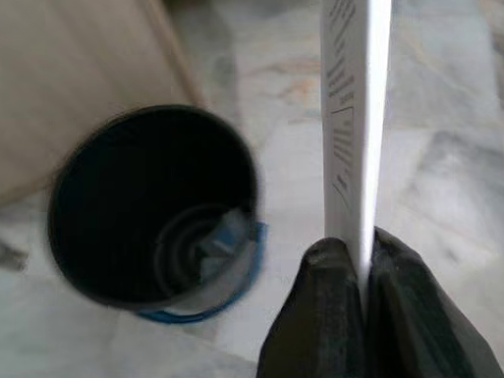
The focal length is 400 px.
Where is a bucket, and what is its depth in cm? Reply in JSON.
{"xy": [155, 233], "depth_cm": 78.2}
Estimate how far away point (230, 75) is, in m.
0.907
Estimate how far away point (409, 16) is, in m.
0.927
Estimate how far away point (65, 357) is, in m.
0.783
